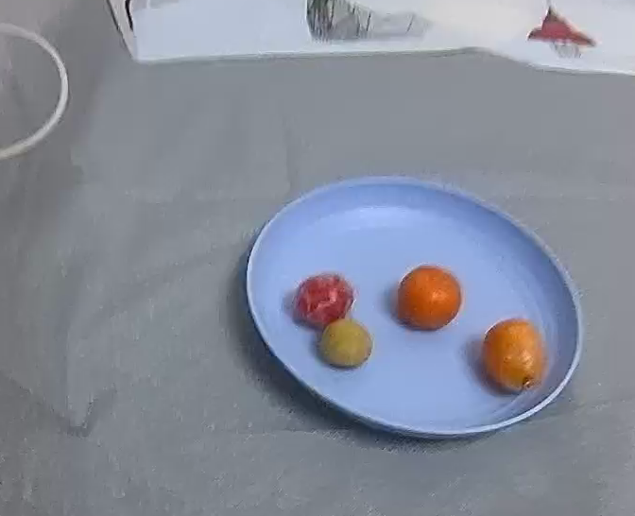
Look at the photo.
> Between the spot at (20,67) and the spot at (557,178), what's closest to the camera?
the spot at (20,67)
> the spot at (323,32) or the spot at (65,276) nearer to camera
the spot at (65,276)
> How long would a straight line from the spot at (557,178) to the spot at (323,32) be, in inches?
10.7 inches
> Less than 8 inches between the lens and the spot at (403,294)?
no
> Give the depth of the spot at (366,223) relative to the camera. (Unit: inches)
18.0 inches
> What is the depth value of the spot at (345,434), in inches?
13.9 inches
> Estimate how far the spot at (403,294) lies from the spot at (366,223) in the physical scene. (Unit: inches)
2.9 inches
